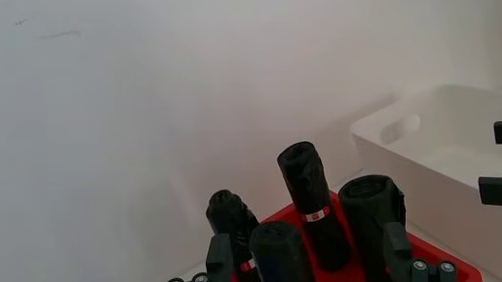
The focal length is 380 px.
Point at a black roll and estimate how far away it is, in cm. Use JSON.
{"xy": [300, 163], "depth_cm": 39.5}
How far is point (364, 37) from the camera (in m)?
0.616
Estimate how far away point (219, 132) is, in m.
0.528
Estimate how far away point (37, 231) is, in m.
0.440
